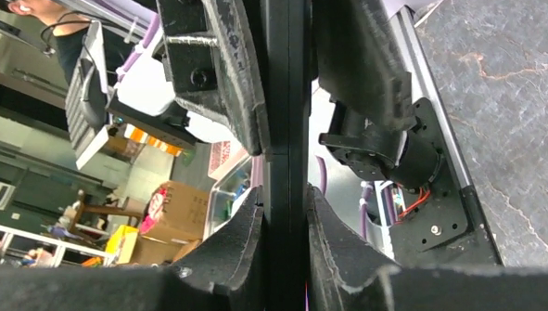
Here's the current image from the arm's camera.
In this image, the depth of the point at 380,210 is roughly 0.52 meters.
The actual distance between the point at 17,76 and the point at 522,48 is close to 5.27 meters.
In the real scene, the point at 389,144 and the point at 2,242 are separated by 3.62 meters, point to point.
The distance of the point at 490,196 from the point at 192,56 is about 0.36 meters.
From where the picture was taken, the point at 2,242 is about 3.18 meters away.
